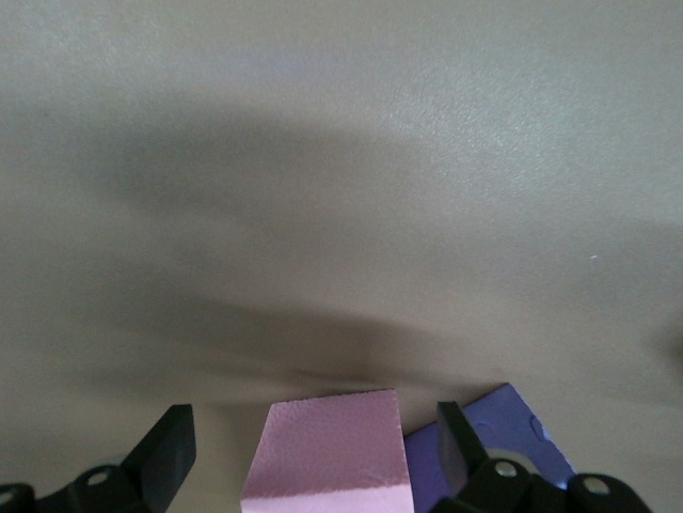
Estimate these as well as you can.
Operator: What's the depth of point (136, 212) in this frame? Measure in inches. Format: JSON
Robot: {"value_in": 6.9}
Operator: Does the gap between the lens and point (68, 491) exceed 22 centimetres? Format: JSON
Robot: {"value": false}
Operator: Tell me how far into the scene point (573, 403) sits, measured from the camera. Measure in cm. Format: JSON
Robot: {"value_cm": 19.6}
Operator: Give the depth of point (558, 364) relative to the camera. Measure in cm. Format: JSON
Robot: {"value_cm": 19.0}
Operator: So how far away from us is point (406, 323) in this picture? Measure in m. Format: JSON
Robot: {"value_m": 0.186}
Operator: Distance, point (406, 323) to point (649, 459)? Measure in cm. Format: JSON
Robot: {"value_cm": 14.3}
